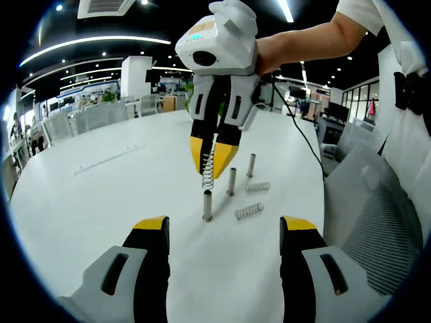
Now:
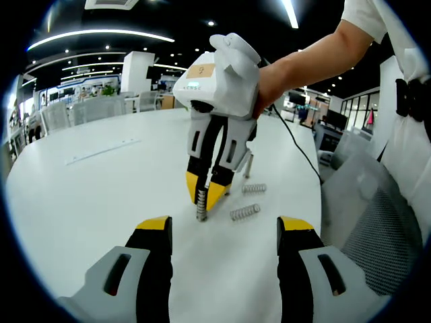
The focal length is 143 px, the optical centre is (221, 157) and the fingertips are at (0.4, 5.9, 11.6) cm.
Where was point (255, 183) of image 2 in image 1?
[258, 182]
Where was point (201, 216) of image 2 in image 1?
[206, 216]
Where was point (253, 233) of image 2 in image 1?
[257, 231]
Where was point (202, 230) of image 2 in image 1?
[207, 230]
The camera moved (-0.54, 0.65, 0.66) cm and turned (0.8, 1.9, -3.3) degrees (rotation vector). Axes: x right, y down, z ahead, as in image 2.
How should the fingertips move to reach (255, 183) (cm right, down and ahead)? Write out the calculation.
Same point in image 1: (258, 182)
Lens distortion: small
With the camera's turn undone = (258, 182) rotated by (-0.8, -1.9, 3.3) degrees = (252, 186)
Shift in x = 252 - 255 = -3 px, too small to triangulate
Depth by eye ≈ 32.0 cm
Right of the camera ≈ 7.8 cm
Down from the camera ≈ 5.9 cm
Offset = (right, down, depth) - fingertips = (7.8, 5.9, 32.0) - (0.4, 5.9, 11.6) = (7.4, 0.0, 20.4) cm
Between the fingers? no
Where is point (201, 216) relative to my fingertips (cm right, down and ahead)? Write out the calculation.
Same point in image 1: (206, 216)
Lens distortion: small
With the camera's turn undone = (206, 216) rotated by (-0.8, -1.9, 3.3) degrees = (198, 218)
Shift in x = 198 - 201 = -3 px, too small to triangulate
Depth by eye ≈ 19.8 cm
Right of the camera ≈ -3.1 cm
Down from the camera ≈ 8.7 cm
Offset = (right, down, depth) - fingertips = (-3.1, 8.7, 19.8) - (0.4, 5.9, 11.6) = (-3.5, 2.8, 8.2) cm
Between the fingers? no
